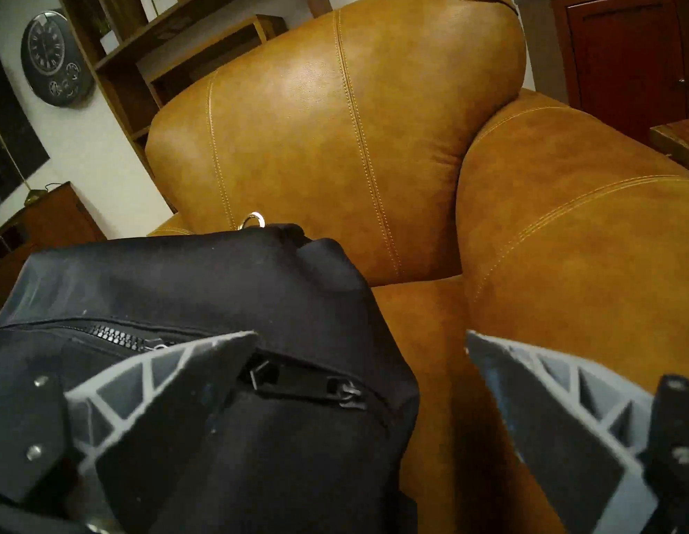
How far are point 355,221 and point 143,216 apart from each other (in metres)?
2.186

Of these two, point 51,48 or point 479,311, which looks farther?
point 51,48

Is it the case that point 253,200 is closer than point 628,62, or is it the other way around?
point 253,200

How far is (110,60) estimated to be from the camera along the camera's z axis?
133.9 cm

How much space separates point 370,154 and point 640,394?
1.662 ft

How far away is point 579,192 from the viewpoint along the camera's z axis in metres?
0.260

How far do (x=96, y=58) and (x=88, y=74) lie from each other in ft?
1.149

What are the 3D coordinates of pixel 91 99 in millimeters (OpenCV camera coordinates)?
(-1515, -973, 1759)

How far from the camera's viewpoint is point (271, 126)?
56.9 centimetres

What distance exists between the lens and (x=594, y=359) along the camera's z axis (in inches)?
6.46

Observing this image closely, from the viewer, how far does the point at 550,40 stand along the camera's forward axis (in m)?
0.966

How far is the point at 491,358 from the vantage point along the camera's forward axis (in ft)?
0.321

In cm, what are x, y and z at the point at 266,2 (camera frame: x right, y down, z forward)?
(-35.7, -116.8, 133.5)

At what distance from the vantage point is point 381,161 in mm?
521

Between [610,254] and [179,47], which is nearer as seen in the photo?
[610,254]

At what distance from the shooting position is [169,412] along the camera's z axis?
77 millimetres

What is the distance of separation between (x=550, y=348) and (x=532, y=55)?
1479 mm
